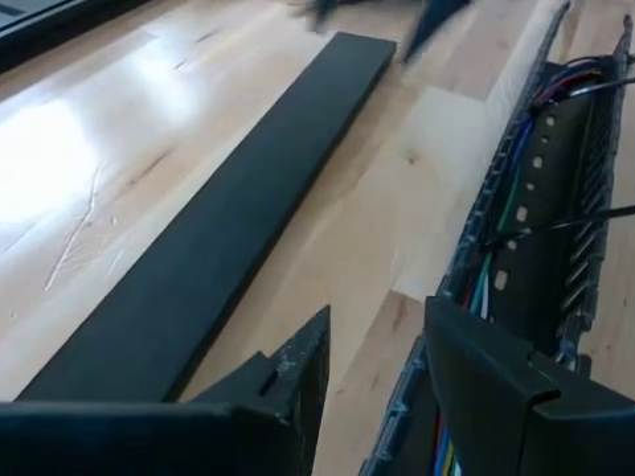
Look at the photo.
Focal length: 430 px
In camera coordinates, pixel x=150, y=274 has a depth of 205 mm.
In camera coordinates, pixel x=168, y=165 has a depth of 257 mm.
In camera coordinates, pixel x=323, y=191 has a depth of 244 mm.
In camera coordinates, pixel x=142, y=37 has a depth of 361 mm.
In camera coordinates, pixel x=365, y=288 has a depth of 201 mm.
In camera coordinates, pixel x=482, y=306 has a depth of 194 mm.
